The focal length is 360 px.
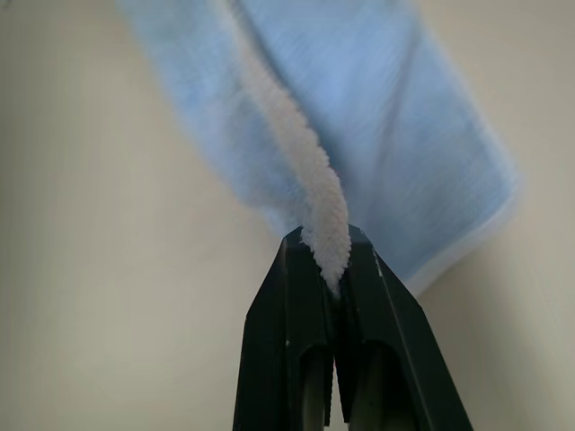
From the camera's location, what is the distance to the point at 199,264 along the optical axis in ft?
0.527

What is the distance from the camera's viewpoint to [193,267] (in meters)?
0.160

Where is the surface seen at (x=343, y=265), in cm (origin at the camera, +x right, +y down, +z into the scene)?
(1.2, 1.0, 6.9)

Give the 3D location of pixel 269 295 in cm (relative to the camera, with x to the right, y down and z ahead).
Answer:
(-0.3, 1.5, 6.7)

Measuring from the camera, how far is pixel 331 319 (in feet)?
0.219

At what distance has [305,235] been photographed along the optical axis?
7.6 cm

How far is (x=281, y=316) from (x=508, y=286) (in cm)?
17.5

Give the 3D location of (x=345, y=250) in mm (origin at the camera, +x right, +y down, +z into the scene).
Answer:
(13, 7, 71)

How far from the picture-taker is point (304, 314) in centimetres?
6.2

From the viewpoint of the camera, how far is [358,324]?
61 millimetres

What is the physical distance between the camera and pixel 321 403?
6.2 cm

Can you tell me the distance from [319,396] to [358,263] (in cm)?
2.5

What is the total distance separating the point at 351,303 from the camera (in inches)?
2.52

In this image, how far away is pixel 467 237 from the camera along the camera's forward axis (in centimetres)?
19.2

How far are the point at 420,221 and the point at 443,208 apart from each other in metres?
0.016
